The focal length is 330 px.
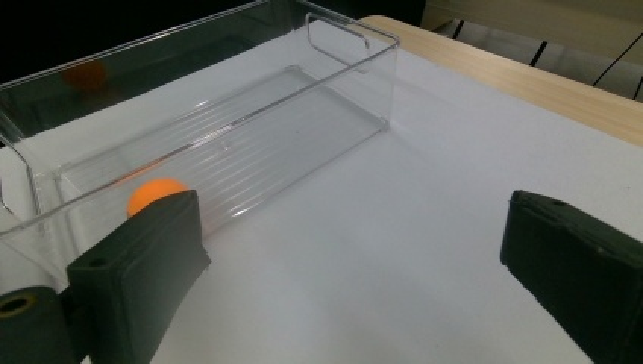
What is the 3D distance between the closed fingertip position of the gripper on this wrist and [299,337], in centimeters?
10.1

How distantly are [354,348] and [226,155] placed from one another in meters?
0.125

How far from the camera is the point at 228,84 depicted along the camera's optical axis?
33.5cm

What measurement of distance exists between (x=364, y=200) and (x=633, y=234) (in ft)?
0.534

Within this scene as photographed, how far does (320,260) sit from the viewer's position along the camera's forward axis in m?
0.206

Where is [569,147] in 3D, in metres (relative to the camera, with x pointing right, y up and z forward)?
(0.191, 0.026, 0.251)

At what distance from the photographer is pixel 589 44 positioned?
1.154 meters

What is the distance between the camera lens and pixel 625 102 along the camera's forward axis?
316 mm

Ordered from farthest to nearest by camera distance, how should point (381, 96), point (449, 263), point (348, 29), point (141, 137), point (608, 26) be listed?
1. point (608, 26)
2. point (141, 137)
3. point (348, 29)
4. point (381, 96)
5. point (449, 263)

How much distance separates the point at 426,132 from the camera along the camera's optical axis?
0.279 meters

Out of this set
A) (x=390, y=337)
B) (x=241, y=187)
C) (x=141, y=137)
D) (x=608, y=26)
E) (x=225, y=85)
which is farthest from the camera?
(x=608, y=26)

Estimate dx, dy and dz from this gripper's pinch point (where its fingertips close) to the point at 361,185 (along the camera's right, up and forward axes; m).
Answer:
(0.021, 0.003, 0.133)

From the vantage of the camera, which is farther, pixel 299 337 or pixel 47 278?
pixel 47 278

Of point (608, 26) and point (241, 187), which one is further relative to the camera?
point (608, 26)

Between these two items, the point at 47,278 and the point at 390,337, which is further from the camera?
the point at 47,278

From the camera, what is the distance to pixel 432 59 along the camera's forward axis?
0.400 metres

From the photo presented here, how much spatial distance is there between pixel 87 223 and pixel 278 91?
0.221 metres

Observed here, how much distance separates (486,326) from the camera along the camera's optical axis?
170 millimetres

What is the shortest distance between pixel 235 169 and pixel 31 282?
0.151 meters

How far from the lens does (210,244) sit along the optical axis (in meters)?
0.220

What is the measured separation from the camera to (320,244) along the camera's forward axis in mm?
213

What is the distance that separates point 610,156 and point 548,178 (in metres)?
0.055

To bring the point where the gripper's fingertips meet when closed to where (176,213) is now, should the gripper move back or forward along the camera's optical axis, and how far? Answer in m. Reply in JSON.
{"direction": "back", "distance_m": 0.045}

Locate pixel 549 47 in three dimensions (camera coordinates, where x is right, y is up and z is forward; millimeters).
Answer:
(1127, 658, 1610)

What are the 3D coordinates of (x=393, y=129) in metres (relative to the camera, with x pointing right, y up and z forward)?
(0.063, 0.045, 0.285)

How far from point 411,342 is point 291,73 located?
287 millimetres

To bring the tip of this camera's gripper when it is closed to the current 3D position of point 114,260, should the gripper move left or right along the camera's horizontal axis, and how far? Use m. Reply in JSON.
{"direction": "left", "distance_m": 0.040}
